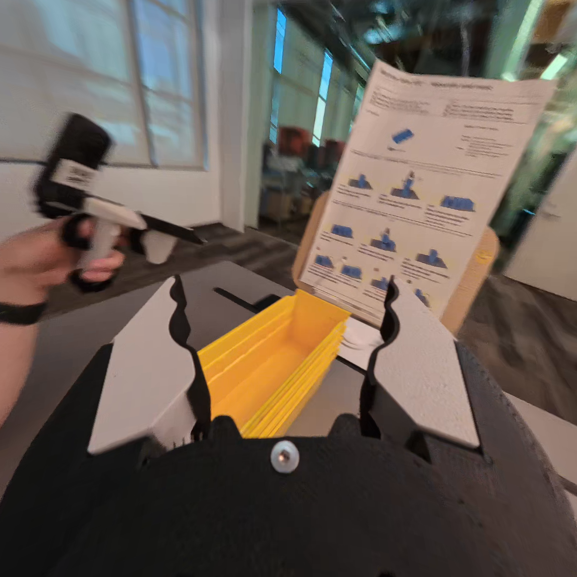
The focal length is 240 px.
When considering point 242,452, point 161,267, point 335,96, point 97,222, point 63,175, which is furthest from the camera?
point 335,96

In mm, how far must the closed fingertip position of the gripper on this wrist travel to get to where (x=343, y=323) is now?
252

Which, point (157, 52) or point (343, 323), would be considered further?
point (157, 52)

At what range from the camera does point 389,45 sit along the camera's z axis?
366.4 centimetres

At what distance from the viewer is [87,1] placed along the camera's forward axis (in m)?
1.89

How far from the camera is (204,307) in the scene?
65.2 cm

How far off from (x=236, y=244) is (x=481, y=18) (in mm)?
3977

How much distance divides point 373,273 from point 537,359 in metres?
2.29

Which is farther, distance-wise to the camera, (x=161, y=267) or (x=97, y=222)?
(x=161, y=267)

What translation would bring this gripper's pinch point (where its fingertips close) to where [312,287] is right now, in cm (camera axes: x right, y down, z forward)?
(5.5, 1.0, 39.1)

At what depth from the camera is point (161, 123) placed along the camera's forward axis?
8.622ft

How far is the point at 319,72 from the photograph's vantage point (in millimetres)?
4430

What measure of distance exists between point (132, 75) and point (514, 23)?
429.3 cm

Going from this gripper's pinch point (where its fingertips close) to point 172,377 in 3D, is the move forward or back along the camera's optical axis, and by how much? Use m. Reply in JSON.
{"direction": "back", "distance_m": 0.082}

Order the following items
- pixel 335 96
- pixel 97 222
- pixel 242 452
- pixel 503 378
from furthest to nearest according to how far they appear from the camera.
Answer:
1. pixel 335 96
2. pixel 503 378
3. pixel 97 222
4. pixel 242 452

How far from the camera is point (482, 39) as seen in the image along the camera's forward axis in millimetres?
3266

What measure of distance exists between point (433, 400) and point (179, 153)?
11.629 ft

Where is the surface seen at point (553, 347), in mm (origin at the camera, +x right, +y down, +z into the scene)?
(2208, 493, 2020)

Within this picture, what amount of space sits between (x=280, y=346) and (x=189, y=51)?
11.758ft

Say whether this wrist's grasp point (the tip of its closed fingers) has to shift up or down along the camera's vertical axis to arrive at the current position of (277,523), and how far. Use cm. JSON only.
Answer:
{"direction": "down", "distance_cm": 5.4}

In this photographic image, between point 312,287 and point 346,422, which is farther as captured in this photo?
point 312,287

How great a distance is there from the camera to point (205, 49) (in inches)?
104.31

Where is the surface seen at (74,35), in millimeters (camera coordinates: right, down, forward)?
(-1679, -1991, 1904)

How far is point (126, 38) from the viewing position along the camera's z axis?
215.7cm

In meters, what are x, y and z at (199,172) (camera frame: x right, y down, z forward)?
(-1.146, -1.504, 3.134)

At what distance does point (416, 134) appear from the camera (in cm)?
44.5

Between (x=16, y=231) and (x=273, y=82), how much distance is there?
3.70 meters
